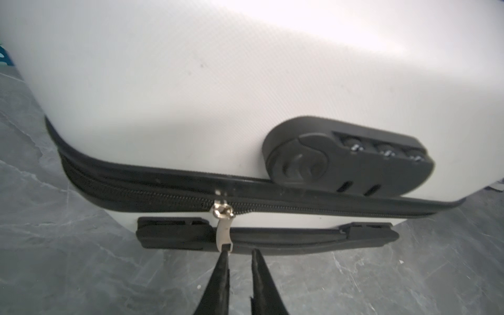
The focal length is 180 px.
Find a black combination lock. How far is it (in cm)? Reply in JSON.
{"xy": [349, 161], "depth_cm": 7.6}
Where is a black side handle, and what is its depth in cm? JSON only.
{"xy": [272, 237], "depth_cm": 13.9}
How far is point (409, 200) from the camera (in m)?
0.126
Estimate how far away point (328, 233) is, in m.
0.150
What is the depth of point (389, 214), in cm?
14.0
